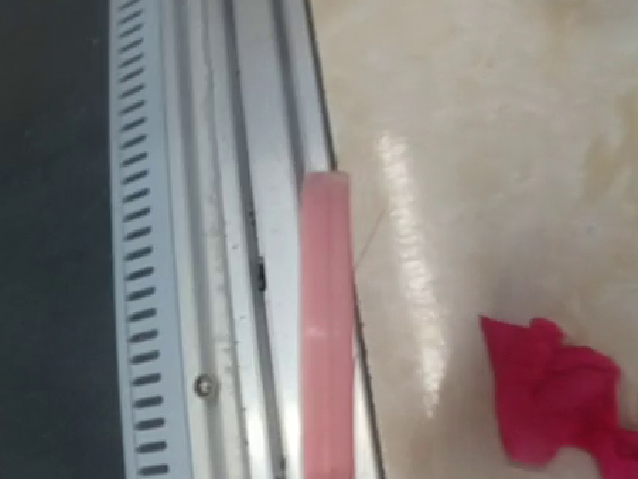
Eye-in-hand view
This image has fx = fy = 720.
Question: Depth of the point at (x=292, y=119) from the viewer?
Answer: Approximately 344 millimeters

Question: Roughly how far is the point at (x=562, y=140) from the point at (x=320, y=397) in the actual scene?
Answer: Approximately 200 millimeters

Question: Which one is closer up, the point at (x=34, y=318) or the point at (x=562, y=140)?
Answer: The point at (x=562, y=140)

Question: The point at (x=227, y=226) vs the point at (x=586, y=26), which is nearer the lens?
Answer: The point at (x=586, y=26)

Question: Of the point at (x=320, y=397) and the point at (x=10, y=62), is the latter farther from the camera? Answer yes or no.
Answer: Yes

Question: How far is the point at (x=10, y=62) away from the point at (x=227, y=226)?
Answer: Approximately 239 millimeters

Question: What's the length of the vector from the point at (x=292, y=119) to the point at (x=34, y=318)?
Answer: Approximately 186 millimeters

